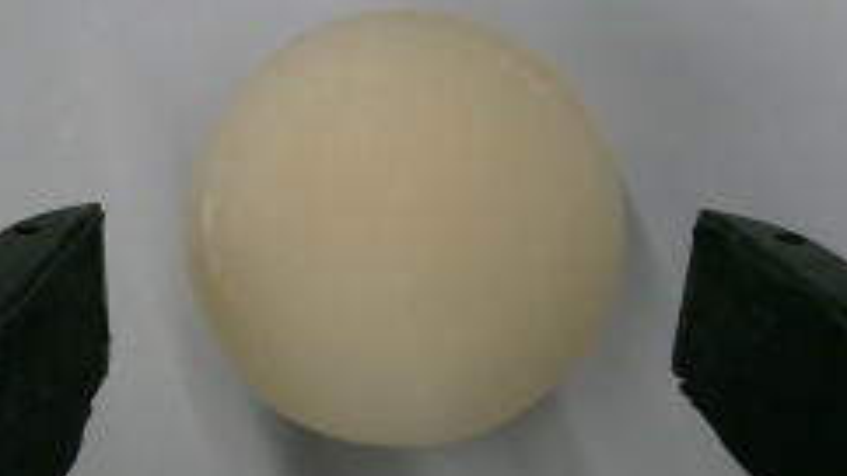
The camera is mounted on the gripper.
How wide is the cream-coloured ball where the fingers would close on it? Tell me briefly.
Probably around 6.3 cm.
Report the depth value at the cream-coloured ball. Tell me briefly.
Estimated at 10.6 cm.
